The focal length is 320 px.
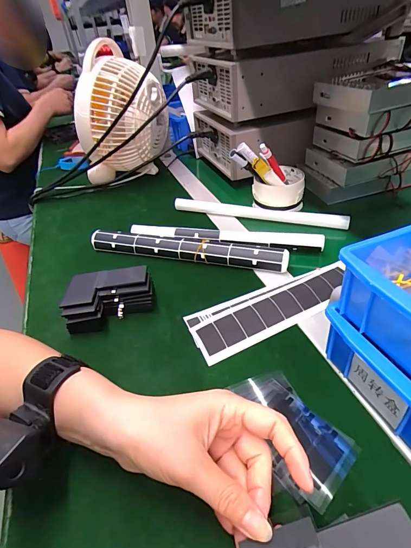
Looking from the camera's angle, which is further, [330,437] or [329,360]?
[329,360]

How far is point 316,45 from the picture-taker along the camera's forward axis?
553mm

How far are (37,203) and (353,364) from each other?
656 mm

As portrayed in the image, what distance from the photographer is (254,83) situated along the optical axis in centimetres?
54.1

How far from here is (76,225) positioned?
57.9 centimetres

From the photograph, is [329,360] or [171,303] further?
[171,303]

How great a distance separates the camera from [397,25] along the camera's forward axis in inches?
22.36

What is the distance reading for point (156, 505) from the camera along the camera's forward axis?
0.239 meters

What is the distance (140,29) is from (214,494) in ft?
2.577

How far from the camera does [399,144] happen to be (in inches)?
20.94

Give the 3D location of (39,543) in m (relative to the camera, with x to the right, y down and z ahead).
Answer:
(-0.116, 0.189, 0.226)

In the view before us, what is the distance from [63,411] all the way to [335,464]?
21.2 centimetres

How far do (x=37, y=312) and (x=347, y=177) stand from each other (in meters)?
0.511

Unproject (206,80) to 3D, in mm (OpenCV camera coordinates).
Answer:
(3, -369, 614)

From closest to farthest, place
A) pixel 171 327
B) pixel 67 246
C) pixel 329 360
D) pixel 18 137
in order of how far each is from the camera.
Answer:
pixel 329 360 < pixel 171 327 < pixel 67 246 < pixel 18 137

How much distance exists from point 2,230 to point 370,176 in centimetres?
112.0

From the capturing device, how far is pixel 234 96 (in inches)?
22.43

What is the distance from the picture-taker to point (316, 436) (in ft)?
0.882

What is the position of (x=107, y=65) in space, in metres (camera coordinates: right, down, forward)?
(-0.179, -0.381, 0.590)

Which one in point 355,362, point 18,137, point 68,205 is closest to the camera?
point 355,362

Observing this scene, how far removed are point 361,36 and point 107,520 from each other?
761 millimetres

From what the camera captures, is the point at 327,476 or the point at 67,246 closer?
the point at 327,476

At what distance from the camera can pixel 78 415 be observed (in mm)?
227
